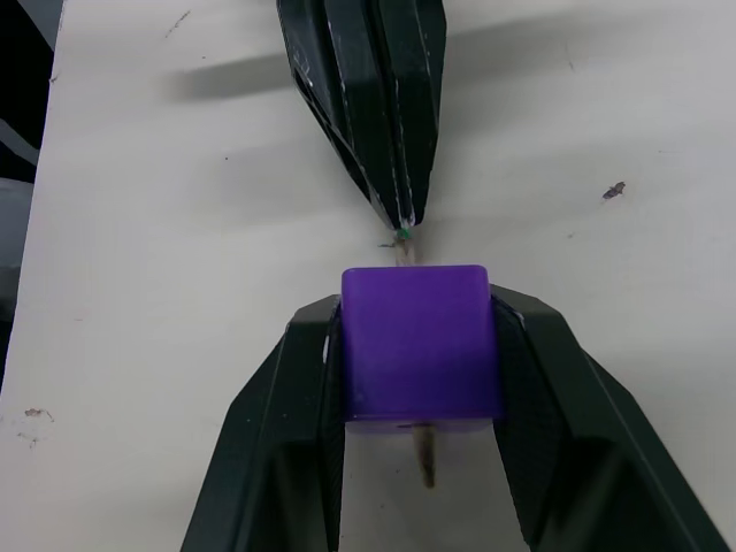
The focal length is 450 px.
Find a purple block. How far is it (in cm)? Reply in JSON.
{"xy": [416, 340], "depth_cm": 7.9}
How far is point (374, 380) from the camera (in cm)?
7.7
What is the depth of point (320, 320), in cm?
7.8
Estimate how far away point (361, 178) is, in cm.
10.0
